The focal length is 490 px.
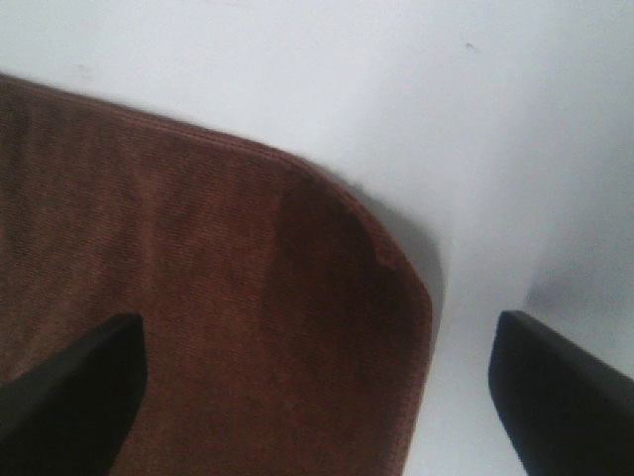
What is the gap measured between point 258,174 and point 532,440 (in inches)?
4.44

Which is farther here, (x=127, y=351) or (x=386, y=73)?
(x=386, y=73)

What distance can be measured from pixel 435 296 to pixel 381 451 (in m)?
0.053

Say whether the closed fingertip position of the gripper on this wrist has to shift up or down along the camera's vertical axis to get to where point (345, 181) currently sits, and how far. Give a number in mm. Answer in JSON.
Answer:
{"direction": "up", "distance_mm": 44}

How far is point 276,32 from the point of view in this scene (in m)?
0.170

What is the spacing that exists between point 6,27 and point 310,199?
0.148 metres

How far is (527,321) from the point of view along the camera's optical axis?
0.111 metres

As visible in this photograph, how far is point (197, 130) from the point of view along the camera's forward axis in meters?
0.177

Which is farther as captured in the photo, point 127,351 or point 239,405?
point 239,405

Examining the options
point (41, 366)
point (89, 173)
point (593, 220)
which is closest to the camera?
point (41, 366)

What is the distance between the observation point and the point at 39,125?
19.8 centimetres

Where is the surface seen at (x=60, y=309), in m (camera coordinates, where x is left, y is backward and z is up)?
(0.100, -0.195, -0.035)

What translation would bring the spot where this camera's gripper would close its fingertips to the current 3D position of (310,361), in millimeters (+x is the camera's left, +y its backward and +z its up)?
(2, -46, -16)

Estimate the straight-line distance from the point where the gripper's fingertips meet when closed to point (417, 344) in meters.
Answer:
0.046

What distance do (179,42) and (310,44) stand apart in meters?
0.050

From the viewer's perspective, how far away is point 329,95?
0.166 metres

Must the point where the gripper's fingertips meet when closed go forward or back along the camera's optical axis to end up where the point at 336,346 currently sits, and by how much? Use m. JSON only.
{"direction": "forward", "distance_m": 0.043}

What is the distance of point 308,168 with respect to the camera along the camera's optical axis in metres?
0.166

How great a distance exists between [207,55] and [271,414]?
0.128 metres

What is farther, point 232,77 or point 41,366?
point 232,77

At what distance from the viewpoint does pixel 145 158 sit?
183 mm

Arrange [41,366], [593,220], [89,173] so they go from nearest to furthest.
[41,366], [593,220], [89,173]

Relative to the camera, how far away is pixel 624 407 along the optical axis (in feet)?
0.257

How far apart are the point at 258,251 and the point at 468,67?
0.090m

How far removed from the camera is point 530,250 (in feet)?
0.498

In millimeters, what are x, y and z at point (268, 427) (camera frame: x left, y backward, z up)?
(17, -172, -71)

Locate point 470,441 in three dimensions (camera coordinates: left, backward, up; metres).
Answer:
(-0.048, -0.157, -0.069)
